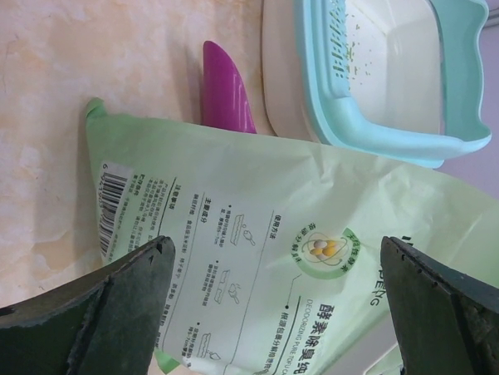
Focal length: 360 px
(1) Check whether the purple scoop sits less than 10 cm away from the jaw tips.
Solution: no
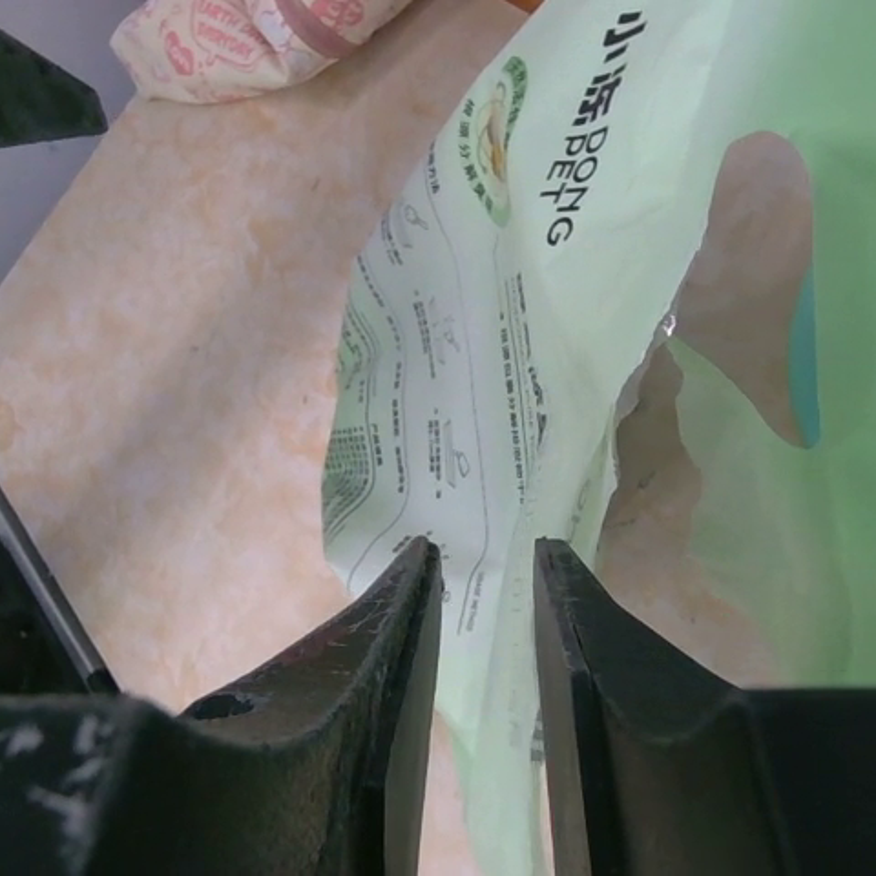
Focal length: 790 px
(2) Check whether the pale green printed plastic bag at column 530, row 250 sits less than 20 cm away from the jaw tips.
Solution: yes
